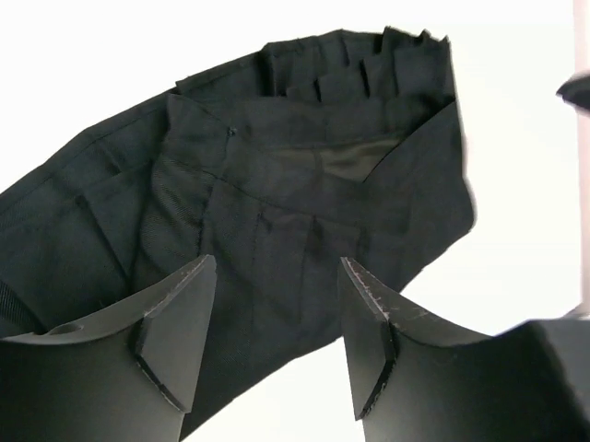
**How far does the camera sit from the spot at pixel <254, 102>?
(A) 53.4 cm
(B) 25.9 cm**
(B) 25.9 cm

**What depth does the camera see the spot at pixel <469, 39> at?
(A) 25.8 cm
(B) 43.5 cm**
(B) 43.5 cm

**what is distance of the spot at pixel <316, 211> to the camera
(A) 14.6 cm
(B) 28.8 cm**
(B) 28.8 cm

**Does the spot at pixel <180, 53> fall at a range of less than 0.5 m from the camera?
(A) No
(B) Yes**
(B) Yes

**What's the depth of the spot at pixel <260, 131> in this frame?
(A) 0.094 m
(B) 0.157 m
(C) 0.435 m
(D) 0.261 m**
(D) 0.261 m

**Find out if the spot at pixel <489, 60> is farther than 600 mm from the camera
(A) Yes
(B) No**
(B) No

